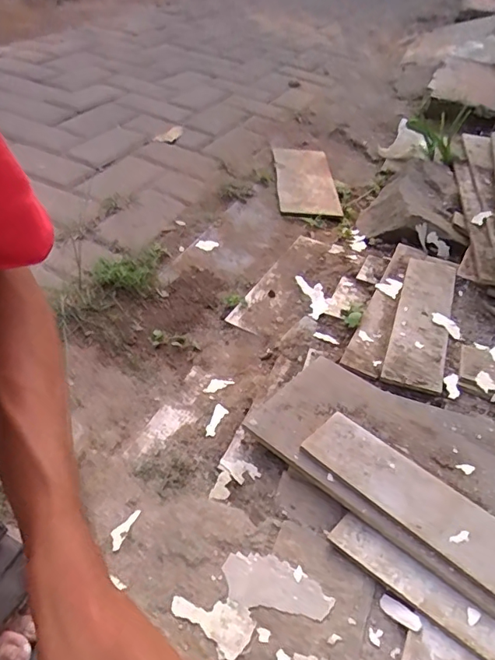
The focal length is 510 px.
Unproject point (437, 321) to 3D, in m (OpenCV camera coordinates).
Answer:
(0.267, -0.013, 0.717)

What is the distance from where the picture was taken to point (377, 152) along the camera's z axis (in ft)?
4.320

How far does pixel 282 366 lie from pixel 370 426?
16.5 centimetres

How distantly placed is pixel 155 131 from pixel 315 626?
1179mm

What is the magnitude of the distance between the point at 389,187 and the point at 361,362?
0.601 metres

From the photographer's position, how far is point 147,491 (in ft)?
1.793

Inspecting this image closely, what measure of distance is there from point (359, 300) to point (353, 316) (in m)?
0.055

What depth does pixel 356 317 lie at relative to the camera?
29.41 inches

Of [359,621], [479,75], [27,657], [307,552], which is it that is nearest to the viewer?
[27,657]

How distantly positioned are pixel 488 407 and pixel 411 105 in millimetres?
1292

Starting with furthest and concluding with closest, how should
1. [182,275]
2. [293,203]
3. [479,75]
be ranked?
[479,75] → [293,203] → [182,275]

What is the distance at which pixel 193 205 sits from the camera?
1.027 meters

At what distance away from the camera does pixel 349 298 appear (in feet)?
2.638

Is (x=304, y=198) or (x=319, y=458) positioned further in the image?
(x=304, y=198)

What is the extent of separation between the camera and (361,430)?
1.828ft

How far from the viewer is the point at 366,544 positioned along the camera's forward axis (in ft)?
1.592

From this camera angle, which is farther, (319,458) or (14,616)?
(319,458)

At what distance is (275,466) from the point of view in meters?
0.568

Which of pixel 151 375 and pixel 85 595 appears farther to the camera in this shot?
pixel 151 375

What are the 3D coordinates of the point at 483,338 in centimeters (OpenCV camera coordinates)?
(33.4, 1.2, 71.8)

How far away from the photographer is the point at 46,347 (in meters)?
0.327

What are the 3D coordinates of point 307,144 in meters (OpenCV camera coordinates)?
(0.161, -0.494, 1.353)

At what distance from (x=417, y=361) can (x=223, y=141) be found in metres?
0.851
